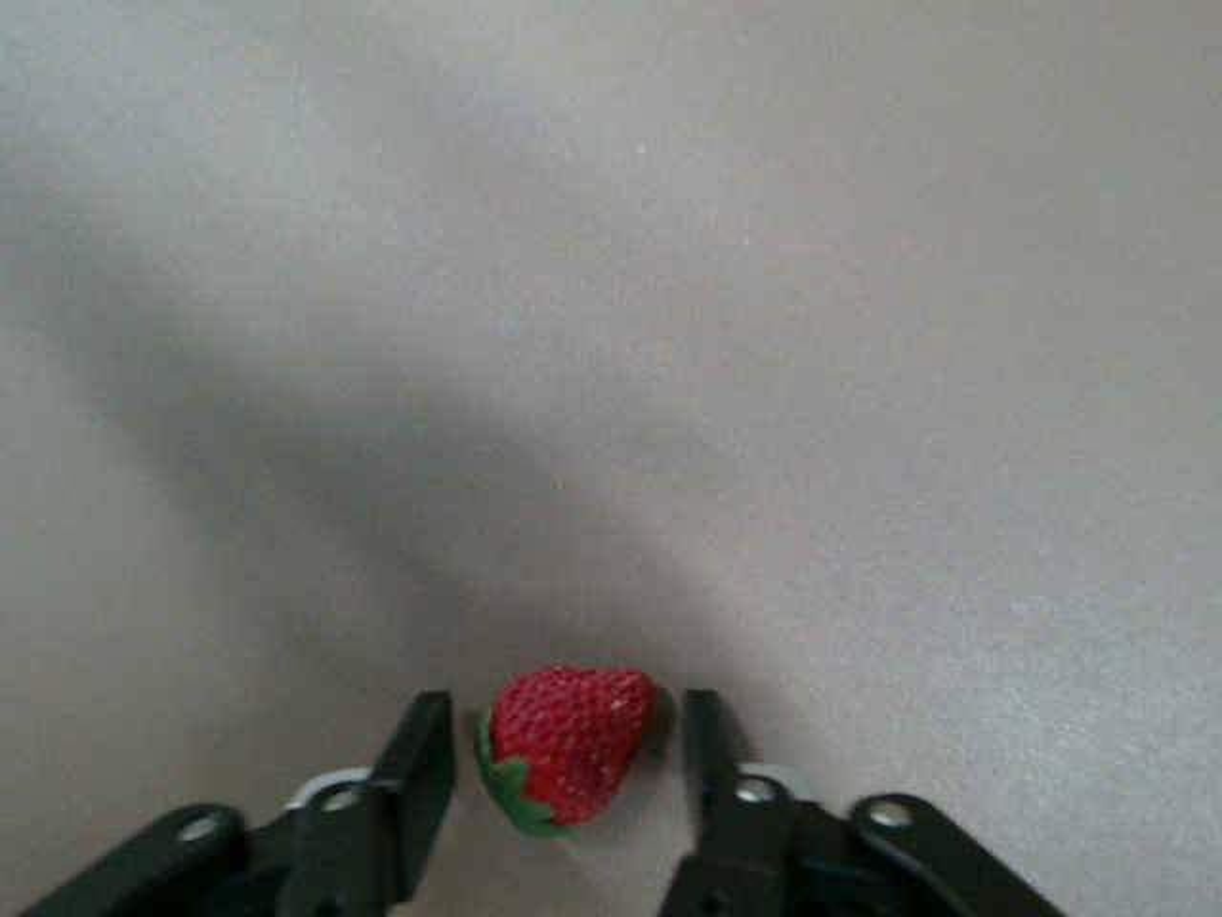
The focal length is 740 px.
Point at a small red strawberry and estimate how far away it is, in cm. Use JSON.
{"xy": [558, 740], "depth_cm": 13.8}
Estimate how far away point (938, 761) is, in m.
0.146
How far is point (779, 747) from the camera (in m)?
0.151
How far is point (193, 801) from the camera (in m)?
0.171
